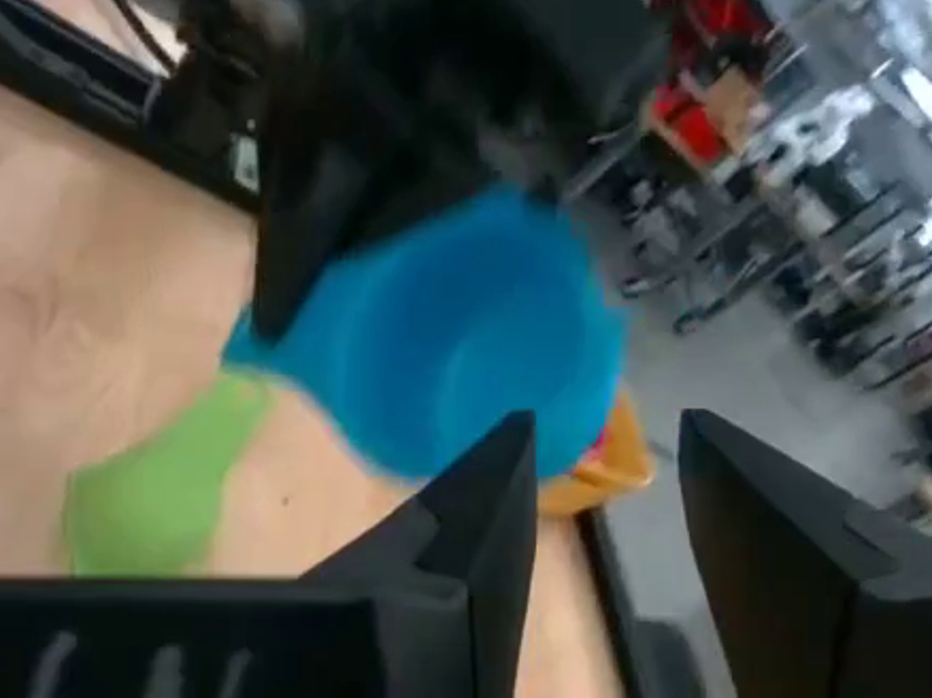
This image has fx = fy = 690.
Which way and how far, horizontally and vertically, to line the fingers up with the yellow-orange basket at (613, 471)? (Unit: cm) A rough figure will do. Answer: 4 centimetres to the right, 23 centimetres down.
